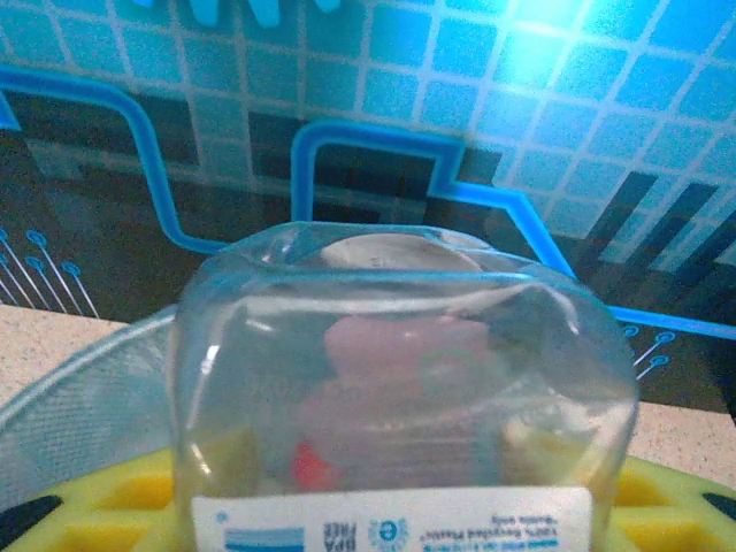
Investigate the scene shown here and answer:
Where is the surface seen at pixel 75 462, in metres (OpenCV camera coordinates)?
(-0.127, 0.079, 0.192)

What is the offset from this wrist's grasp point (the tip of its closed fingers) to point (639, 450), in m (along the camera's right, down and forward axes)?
(0.297, 0.153, 0.399)

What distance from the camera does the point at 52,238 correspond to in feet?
1.37

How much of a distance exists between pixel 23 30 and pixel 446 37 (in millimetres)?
258

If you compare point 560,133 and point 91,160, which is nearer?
point 560,133

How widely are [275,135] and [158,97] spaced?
8.1 centimetres

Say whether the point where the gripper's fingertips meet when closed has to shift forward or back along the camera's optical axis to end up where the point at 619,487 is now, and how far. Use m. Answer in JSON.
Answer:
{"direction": "back", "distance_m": 0.022}

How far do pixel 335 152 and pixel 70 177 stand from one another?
221mm

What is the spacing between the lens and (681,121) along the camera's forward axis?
0.27 m

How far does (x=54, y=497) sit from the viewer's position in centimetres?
6.3

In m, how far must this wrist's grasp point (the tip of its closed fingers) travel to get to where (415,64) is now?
0.24

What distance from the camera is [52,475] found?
0.602ft

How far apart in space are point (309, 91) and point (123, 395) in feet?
0.67

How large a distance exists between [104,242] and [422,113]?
12.39 inches

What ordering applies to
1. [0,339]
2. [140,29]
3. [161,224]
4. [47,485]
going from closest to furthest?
[47,485] → [140,29] → [161,224] → [0,339]

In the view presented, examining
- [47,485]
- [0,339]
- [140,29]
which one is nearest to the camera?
[47,485]

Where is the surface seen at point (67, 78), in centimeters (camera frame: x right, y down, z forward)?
(-20.1, -13.4, 29.5)

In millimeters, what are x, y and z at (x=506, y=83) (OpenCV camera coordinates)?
(82, -119, 269)

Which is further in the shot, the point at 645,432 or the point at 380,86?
the point at 645,432

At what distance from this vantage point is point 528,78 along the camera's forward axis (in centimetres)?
26.5

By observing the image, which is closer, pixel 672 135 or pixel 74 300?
pixel 672 135

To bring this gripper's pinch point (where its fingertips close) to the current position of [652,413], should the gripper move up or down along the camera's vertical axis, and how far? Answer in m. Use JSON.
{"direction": "down", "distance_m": 0.121}

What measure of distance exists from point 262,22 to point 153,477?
0.856 ft

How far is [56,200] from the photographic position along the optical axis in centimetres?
38.0

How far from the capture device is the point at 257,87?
0.29 metres

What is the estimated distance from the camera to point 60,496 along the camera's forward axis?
6.3 cm

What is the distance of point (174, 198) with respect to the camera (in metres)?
0.37
